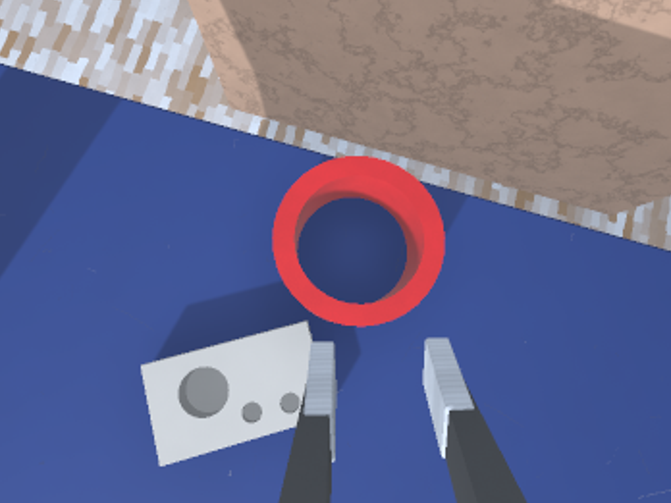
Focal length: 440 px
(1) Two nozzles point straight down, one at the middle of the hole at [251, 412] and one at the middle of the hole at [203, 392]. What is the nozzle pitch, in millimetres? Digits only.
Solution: 31
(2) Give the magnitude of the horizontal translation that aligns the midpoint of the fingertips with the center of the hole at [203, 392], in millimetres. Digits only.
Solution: 91
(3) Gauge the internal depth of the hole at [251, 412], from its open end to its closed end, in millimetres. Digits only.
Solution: 6
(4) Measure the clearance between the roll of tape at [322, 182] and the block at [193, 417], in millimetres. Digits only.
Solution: 6
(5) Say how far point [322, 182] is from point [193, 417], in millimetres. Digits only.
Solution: 157
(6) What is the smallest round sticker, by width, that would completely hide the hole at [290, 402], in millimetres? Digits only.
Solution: 12
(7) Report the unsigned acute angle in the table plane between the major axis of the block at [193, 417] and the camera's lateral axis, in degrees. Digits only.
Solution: 15
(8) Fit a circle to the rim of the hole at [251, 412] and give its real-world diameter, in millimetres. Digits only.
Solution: 12
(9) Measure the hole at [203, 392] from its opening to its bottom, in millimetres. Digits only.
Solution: 15
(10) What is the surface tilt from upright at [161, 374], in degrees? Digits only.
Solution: 90
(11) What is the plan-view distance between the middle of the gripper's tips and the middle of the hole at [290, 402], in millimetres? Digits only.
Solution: 50
